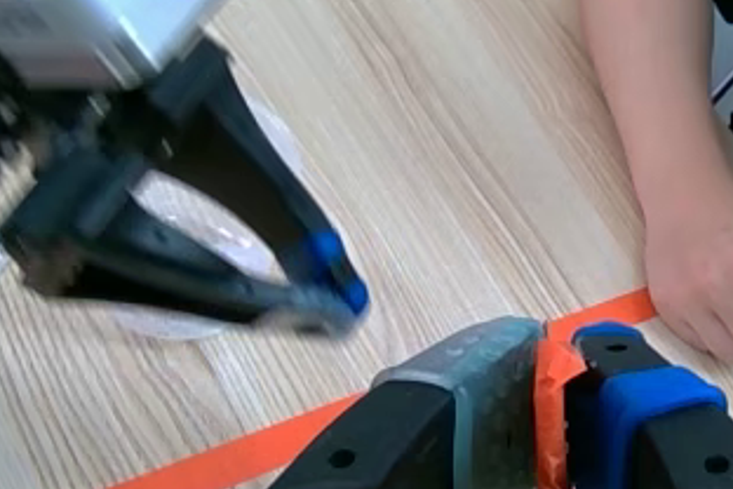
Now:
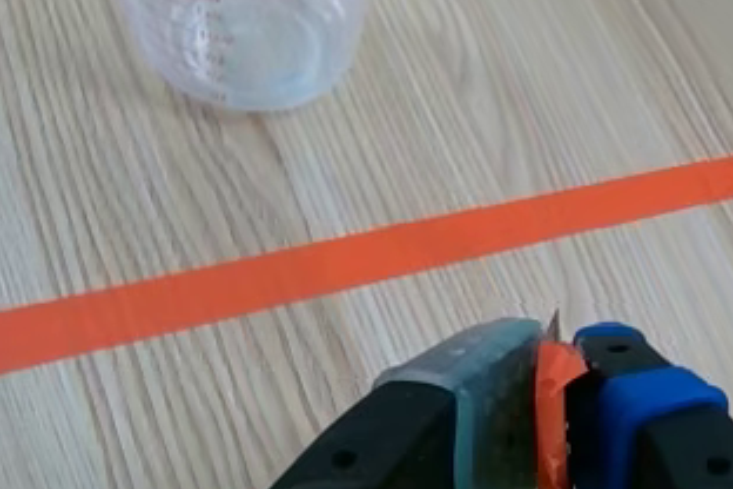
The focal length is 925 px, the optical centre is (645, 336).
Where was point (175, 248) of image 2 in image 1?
[139, 454]
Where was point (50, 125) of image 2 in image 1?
[29, 369]
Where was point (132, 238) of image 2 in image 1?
[105, 451]
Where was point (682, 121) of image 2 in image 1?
[525, 293]
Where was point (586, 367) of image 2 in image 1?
on the gripper
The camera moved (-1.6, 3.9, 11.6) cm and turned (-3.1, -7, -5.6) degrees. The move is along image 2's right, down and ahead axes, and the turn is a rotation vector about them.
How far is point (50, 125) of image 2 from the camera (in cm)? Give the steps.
Match in image 1: (29, 369)
Lens distortion: too large to triangulate
Depth ≈ 29.8 cm
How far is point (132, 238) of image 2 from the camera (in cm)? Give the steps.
Match in image 1: (105, 451)
Lens distortion: too large to triangulate
Depth ≈ 29.2 cm
